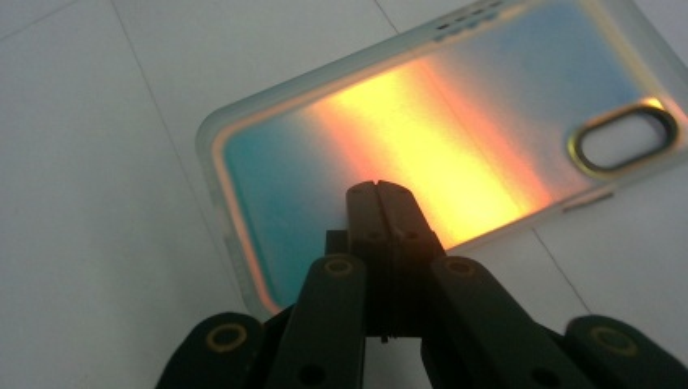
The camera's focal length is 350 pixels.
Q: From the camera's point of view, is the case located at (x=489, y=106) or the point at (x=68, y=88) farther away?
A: the point at (x=68, y=88)
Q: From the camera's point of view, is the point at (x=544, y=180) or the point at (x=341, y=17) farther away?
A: the point at (x=341, y=17)
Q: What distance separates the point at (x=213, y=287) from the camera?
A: 0.116 m
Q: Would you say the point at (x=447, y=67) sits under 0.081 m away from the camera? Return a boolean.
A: false
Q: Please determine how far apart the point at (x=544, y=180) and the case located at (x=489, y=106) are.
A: 0.030 m
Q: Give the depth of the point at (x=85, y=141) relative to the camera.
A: 0.133 m
